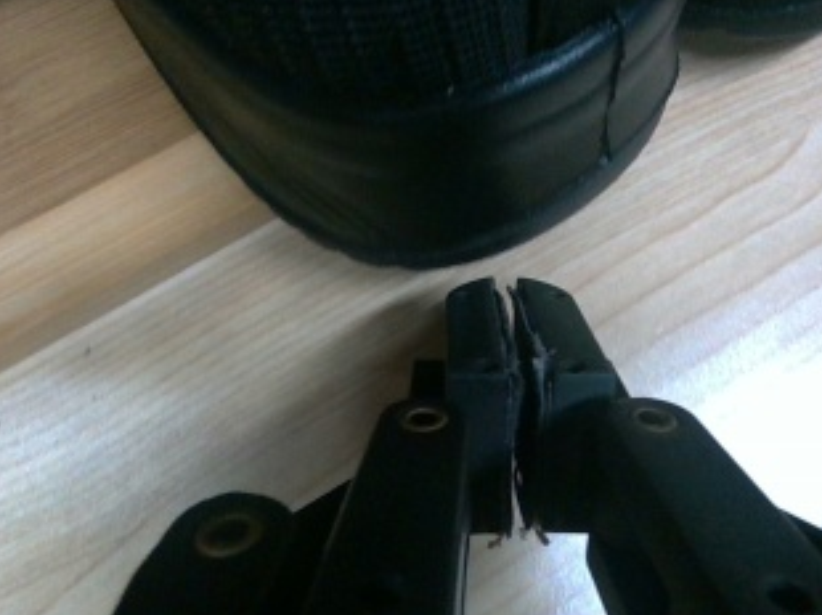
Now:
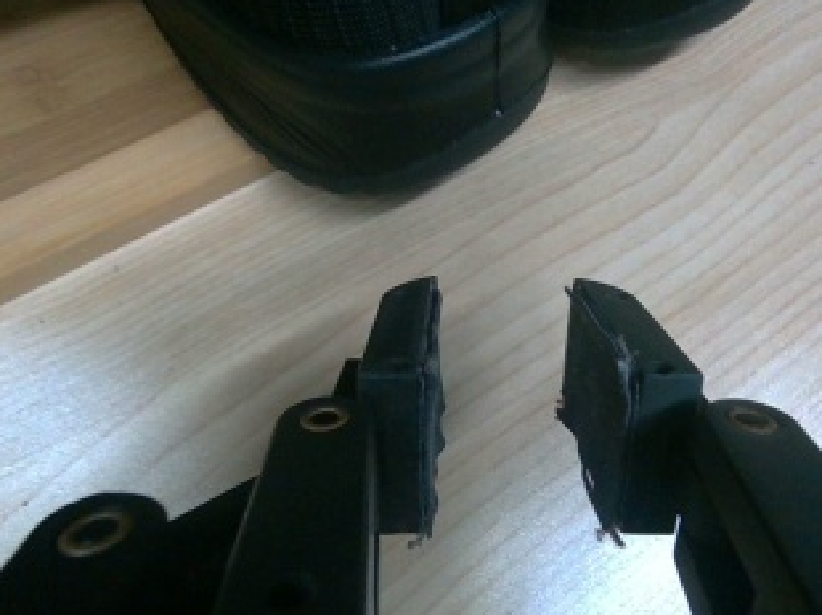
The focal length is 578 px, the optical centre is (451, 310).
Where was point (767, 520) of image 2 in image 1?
on the gripper
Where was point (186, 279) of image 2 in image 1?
[176, 366]
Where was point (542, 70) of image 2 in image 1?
[666, 85]
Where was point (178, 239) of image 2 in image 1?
[165, 310]
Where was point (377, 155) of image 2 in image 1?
[423, 228]
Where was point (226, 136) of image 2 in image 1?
[220, 171]
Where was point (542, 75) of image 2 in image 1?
[664, 94]
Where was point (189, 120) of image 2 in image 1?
[173, 148]
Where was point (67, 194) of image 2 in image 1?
[17, 259]
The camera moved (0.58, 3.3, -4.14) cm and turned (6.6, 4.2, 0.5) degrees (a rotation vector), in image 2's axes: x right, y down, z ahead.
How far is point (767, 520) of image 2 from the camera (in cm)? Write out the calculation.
In image 1: it moves with the camera, so can't triangulate
Estimated depth ≈ 5.6 cm
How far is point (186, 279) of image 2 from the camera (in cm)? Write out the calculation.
In image 1: (176, 366)
Lens distortion: small
Corrected for the turn = (176, 366) rotated by (-6.6, -4.2, -0.5) degrees = (117, 441)
Disparity in y = 441 - 279 = 162 px
Pixels from centre = 441 - 310 = 131 px
Depth = (focal length × move down - pixels from centre × move ahead) / disparity = (578 × 3.3 - 131 × (-4.14)) / 162 = (1907.4 - (-542.34)) / 162 = 2449.74 / 162 = 15.1 cm
